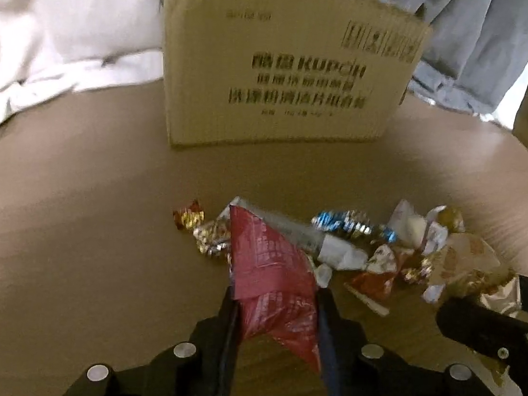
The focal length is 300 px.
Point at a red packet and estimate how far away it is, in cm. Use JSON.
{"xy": [275, 284], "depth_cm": 10.7}
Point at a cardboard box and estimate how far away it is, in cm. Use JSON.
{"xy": [269, 56], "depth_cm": 20.2}
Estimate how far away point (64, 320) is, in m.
0.141
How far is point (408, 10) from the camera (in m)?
0.356
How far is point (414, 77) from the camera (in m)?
0.448
